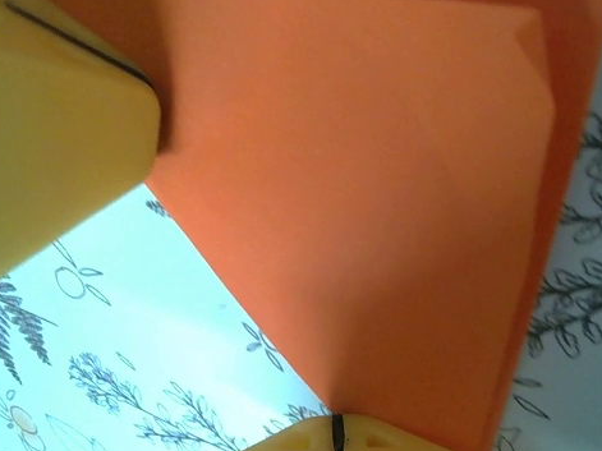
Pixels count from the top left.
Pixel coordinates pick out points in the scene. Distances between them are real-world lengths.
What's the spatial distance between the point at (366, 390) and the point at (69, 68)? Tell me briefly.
Roughly 2.6 inches.

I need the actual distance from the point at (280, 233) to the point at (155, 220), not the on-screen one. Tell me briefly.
Somewhere around 1.1 inches.

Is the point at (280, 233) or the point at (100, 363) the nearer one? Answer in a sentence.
The closer one is the point at (280, 233).

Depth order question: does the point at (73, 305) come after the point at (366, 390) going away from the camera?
yes

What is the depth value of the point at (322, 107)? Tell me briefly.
2.7 inches, roughly.

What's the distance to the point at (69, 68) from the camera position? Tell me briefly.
2.5 inches or so.

